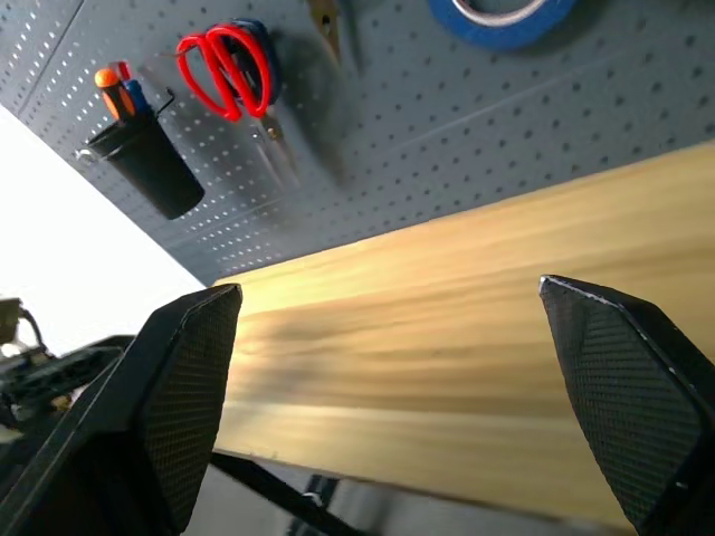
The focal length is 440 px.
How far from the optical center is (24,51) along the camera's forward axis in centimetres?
56.2

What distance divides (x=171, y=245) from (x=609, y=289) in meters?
0.808

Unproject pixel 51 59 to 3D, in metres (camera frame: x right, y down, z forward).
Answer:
(-0.382, -0.262, 0.552)

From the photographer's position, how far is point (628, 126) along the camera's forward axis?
0.366 metres

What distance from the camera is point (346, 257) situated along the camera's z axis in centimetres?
54.9

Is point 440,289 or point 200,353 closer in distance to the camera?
point 200,353

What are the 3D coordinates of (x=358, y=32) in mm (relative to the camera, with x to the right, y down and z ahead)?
(5, -197, 371)

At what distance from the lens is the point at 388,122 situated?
0.438 metres

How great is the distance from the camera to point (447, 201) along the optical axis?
49.6 centimetres

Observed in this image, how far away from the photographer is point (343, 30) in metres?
0.370

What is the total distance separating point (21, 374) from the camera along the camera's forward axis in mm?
313

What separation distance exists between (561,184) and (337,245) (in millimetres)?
299

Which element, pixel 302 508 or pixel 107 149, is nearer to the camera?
pixel 107 149

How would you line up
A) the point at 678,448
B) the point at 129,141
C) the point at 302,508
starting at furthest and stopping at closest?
the point at 302,508, the point at 129,141, the point at 678,448

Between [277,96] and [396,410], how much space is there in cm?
29.9

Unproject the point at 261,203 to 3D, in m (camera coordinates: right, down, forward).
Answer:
(-0.124, -0.085, 0.605)

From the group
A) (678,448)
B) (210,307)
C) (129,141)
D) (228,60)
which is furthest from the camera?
(129,141)

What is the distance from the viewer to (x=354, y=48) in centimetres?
38.4

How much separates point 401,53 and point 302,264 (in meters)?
0.311

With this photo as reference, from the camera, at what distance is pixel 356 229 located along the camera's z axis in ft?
1.913

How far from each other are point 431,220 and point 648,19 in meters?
0.251

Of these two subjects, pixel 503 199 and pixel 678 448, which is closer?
pixel 678 448

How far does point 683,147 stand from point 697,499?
0.388 m
